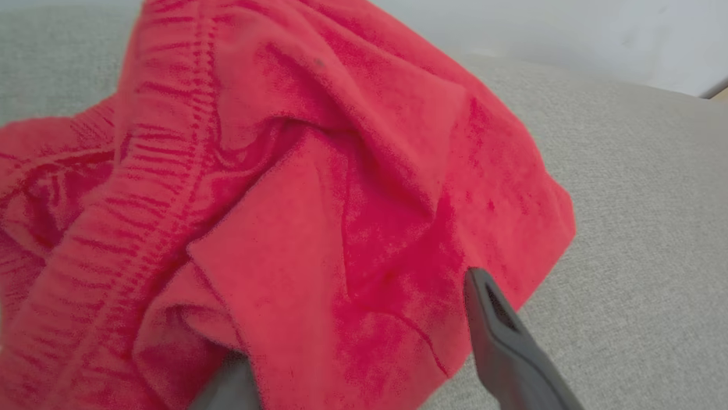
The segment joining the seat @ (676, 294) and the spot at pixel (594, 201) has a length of 6.1 centimeters.
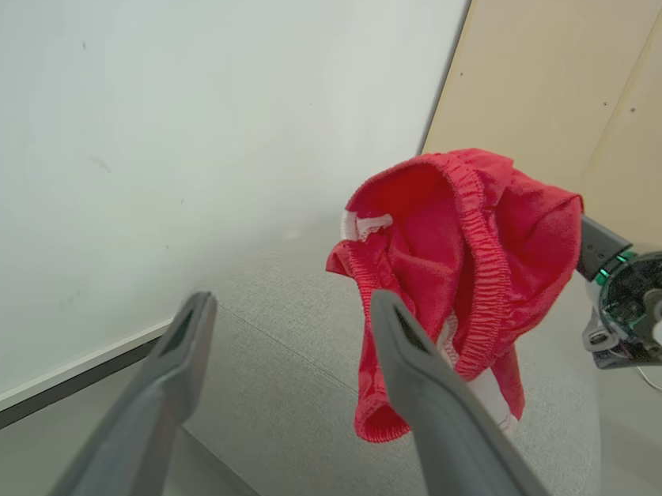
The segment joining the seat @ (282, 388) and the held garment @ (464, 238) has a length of 31.2 centimeters.
